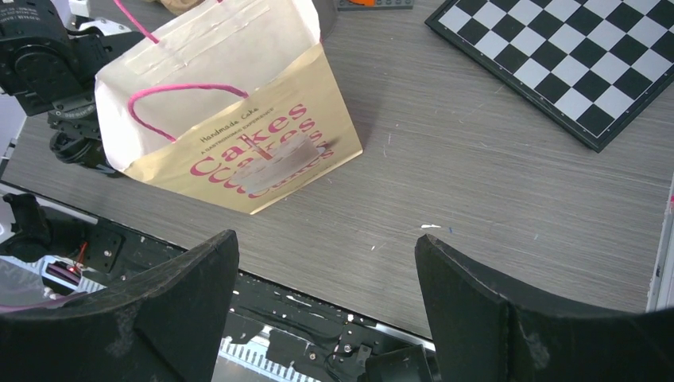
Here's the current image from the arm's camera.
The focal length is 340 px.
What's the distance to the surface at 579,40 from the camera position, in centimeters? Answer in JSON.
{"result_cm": 48.9}
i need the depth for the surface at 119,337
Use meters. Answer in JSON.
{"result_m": 0.066}
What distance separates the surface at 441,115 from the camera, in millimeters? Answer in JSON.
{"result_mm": 531}
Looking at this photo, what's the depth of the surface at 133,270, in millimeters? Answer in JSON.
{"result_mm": 586}
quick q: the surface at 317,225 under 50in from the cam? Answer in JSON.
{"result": true}
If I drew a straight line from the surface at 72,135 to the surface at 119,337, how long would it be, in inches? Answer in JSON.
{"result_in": 19.6}
